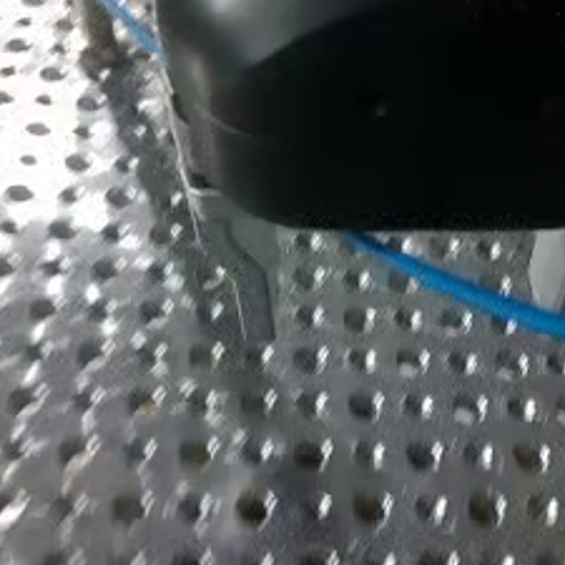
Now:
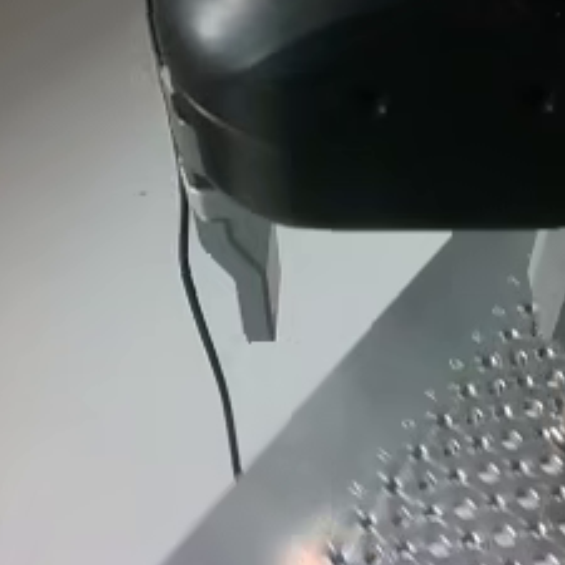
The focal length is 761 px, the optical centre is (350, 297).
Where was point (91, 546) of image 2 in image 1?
out of view
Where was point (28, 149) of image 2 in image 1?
out of view
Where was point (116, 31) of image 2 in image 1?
out of view
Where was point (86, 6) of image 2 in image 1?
out of view
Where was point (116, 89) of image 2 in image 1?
out of view
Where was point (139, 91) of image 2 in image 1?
out of view
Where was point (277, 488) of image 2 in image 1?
out of view
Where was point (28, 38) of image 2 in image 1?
out of view
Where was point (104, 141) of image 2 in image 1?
out of view
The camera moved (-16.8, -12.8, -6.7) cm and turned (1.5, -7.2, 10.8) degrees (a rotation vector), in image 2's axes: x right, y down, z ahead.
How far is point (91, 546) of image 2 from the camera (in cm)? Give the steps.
Match in image 1: out of view, so can't triangulate
Depth: about 80.3 cm
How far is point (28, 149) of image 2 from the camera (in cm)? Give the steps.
Match in image 1: out of view, so can't triangulate
Depth: about 147.3 cm
